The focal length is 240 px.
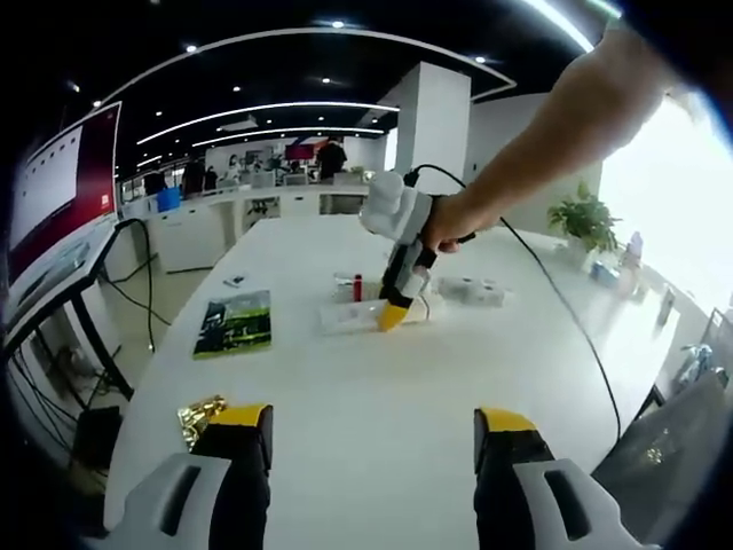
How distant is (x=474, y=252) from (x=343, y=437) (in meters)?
0.690

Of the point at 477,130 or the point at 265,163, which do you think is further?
the point at 265,163

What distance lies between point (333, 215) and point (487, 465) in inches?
43.58

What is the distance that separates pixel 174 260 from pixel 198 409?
3.019 metres

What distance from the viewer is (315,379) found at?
0.255 metres

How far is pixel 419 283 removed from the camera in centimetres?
29.9

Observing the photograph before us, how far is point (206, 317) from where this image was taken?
0.328 meters

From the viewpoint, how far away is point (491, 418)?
0.088 metres

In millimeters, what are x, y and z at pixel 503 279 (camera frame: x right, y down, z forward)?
(325, -49, 554)

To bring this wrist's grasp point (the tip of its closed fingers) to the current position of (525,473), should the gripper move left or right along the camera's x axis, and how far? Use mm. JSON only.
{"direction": "right", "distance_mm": 49}

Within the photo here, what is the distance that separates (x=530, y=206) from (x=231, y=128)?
6067 millimetres

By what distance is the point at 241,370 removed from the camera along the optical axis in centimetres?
25.1

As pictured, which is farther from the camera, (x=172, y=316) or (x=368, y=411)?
(x=172, y=316)

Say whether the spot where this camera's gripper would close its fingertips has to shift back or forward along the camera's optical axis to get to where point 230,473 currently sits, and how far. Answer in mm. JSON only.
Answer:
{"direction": "back", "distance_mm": 72}

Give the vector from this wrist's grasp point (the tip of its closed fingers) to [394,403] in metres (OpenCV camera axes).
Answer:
(0.022, 0.059, 0.110)

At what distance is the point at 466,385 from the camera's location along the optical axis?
25.8 centimetres

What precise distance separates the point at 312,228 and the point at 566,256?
1.076 metres

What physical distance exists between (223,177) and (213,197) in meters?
2.579

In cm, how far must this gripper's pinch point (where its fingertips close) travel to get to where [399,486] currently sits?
11.2

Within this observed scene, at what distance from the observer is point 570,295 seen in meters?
0.513

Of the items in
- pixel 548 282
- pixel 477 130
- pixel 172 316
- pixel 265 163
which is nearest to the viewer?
pixel 548 282

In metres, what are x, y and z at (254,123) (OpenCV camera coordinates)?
(-2.722, -3.950, 3.890)

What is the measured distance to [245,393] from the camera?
22.3cm

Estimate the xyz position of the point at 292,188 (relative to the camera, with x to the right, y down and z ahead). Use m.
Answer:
(-1.036, -1.371, 2.684)

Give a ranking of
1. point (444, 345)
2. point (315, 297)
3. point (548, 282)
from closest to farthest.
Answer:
point (444, 345) → point (315, 297) → point (548, 282)

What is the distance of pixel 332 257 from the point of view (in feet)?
1.924

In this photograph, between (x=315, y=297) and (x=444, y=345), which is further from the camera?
(x=315, y=297)
